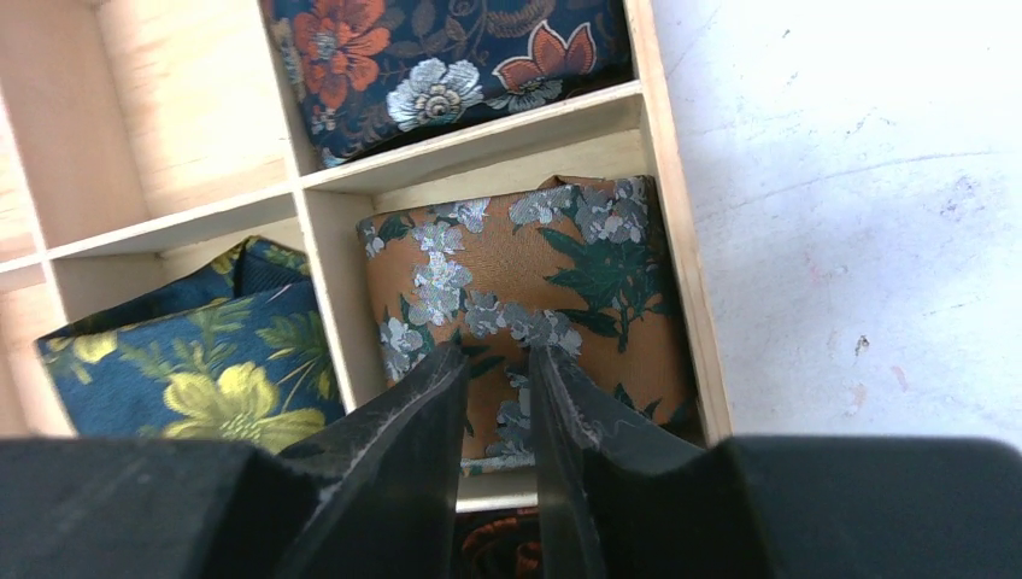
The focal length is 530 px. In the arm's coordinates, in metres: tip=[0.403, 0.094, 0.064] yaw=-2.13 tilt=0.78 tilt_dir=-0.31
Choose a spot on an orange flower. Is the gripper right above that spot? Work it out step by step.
Orange flower: at (339, 39)
Going straight down, the gripper lands at: (496, 352)
Error right in the image ≈ -0.043 m
Error up in the image ≈ 0.086 m
Image right, in the arm's axes = (cos(yaw), sin(yaw)) = (cos(-2.13), sin(-2.13)) = (-0.531, -0.848)
Image up, in the arm's axes = (-sin(yaw), cos(yaw)) = (0.848, -0.531)
Move = error right · image right + error up · image up = -0.043 · (-0.531, -0.848) + 0.086 · (0.848, -0.531) = (0.096, -0.009) m
Target = tip + move = (0.403, 0.094) + (0.096, -0.009) = (0.499, 0.085) m
Distance to move = √(0.096² + (-0.009)²) = 0.096 m
Lined up (within 0.02 m)? 0.096 ≥ 0.02, so no
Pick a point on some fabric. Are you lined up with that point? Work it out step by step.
Fabric: at (197, 362)
Going straight down, the gripper lands at: (496, 352)
Error right in the image ≈ -0.091 m
Error up in the image ≈ -0.005 m
Image right, in the arm's axes = (cos(yaw), sin(yaw)) = (cos(-2.13), sin(-2.13)) = (-0.531, -0.848)
Image up, in the arm's axes = (-sin(yaw), cos(yaw)) = (0.848, -0.531)
Move = error right · image right + error up · image up = -0.091 · (-0.531, -0.848) + (-0.005) · (0.848, -0.531) = (0.044, 0.080) m
Target = tip + move = (0.403, 0.094) + (0.044, 0.080) = (0.447, 0.174) m
Distance to move = √(0.044² + 0.080²) = 0.091 m
Lined up (within 0.02 m)? 0.091 ≥ 0.02, so no
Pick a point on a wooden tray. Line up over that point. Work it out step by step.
Wooden tray: at (158, 157)
Going straight down, the gripper lands at: (496, 352)
Error right in the image ≈ -0.166 m
Error up in the image ≈ 0.065 m
Image right, in the arm's axes = (cos(yaw), sin(yaw)) = (cos(-2.13), sin(-2.13)) = (-0.531, -0.848)
Image up, in the arm's axes = (-sin(yaw), cos(yaw)) = (0.848, -0.531)
Move = error right · image right + error up · image up = -0.166 · (-0.531, -0.848) + 0.065 · (0.848, -0.531) = (0.143, 0.106) m
Target = tip + move = (0.403, 0.094) + (0.143, 0.106) = (0.546, 0.200) m
Distance to move = √(0.143² + 0.106²) = 0.178 m
Lined up to begin with (within 0.02 m)? 0.178 ≥ 0.02, so no
